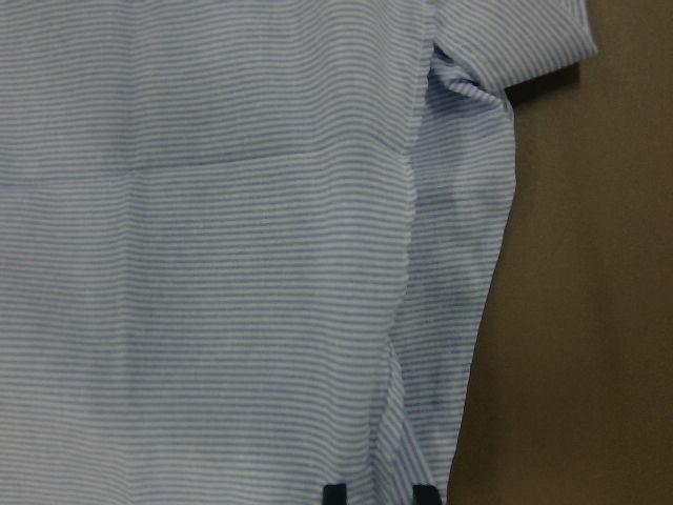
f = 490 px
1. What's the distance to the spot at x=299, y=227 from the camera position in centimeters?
17.4
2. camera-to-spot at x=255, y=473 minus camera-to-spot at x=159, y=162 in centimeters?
-2.6
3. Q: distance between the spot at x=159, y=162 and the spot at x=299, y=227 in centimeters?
6.2
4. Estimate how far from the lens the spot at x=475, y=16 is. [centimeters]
19.5
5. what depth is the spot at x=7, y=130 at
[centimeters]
19.7
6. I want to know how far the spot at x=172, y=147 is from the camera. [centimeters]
18.6
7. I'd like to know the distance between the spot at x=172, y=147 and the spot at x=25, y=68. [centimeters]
7.7
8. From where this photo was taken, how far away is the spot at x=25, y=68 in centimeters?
20.0
